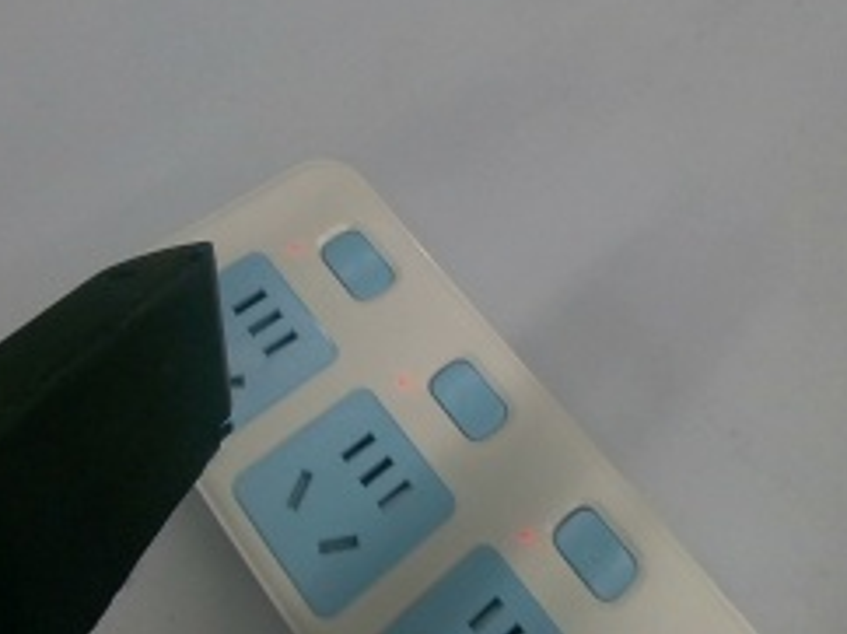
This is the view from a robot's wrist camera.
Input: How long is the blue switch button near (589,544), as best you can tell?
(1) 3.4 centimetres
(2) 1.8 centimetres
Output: 2
